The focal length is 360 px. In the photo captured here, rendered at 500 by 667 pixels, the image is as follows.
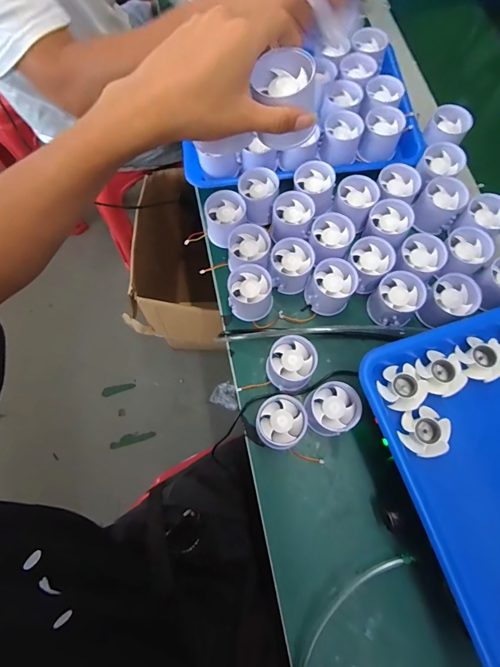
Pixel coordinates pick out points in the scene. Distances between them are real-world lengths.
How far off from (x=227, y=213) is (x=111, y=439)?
920 mm

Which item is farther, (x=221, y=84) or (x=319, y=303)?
(x=319, y=303)

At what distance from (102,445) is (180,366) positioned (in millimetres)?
339

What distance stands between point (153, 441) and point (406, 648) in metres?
0.90

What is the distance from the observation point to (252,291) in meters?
0.43

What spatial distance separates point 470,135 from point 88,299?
4.581 feet

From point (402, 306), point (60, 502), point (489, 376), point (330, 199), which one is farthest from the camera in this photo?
point (60, 502)

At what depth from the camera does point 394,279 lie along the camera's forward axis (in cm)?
42.6

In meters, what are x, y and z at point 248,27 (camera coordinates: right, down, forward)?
(-0.001, -0.206, 0.241)

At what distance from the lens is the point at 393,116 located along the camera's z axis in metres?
0.49

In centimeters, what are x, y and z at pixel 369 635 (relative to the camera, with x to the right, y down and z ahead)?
(11.9, 30.0, 35.5)

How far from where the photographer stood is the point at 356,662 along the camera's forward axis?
0.35 m

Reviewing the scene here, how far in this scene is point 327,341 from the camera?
1.470 feet

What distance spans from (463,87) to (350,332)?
1450mm

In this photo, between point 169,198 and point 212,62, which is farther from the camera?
point 169,198

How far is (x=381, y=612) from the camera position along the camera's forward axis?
1.174 feet

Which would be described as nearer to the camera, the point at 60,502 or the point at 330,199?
the point at 330,199

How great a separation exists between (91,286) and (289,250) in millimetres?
1176

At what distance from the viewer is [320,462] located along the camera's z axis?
0.40 meters

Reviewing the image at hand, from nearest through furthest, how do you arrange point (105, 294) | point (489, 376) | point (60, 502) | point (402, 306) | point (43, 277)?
point (489, 376) → point (402, 306) → point (60, 502) → point (43, 277) → point (105, 294)

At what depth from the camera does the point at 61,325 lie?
4.399 ft

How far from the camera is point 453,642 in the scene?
346 mm

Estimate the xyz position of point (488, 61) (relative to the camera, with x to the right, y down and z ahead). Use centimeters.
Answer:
(81.6, -93.1, 122.2)
